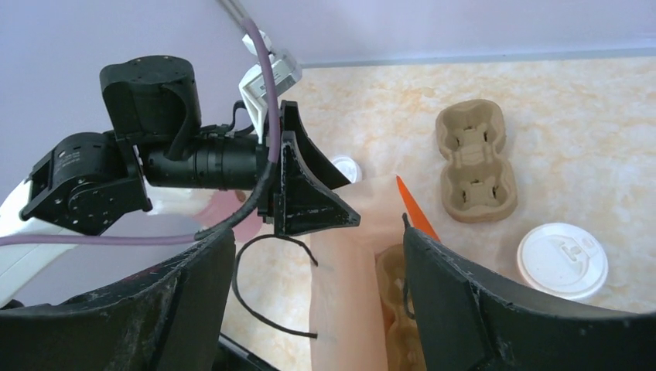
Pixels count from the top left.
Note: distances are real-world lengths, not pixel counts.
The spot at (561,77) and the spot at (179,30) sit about eighty-one centimetres from each other.
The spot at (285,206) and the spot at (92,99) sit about sixty centimetres from each other.
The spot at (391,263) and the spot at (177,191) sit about thirty-five centimetres from each other.
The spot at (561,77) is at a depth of sixty-one centimetres.
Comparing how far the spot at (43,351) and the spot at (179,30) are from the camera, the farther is the spot at (179,30).
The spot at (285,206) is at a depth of thirty centimetres.
